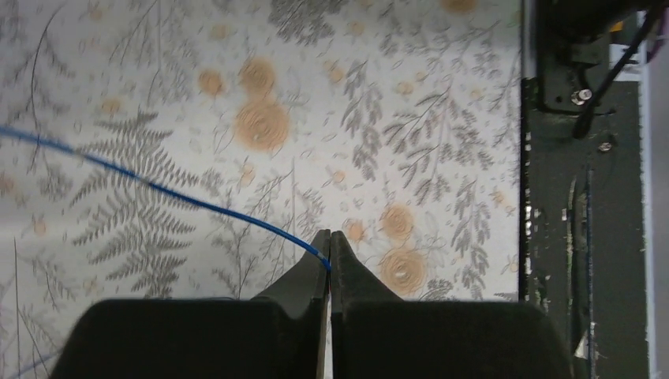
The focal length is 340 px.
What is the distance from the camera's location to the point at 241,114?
0.285 m

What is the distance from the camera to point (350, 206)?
0.954 ft

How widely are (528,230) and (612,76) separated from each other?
155mm

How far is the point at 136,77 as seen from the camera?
27.7 cm

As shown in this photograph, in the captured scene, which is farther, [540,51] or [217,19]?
[540,51]

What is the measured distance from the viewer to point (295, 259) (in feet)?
0.926

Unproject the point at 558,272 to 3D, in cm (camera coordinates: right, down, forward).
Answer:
(20.4, 7.3, 30.9)

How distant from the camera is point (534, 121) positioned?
0.317 m

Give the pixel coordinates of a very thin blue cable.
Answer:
(157, 185)

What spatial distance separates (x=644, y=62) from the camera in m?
0.334

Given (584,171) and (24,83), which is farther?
(584,171)

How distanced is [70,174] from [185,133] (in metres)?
0.094

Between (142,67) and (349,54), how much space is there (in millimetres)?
174

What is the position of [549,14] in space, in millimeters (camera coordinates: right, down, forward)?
(201, -168, 315)

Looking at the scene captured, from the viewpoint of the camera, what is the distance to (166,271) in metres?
0.269

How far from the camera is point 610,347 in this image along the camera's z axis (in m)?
0.307

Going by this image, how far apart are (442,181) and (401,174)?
1.51 inches
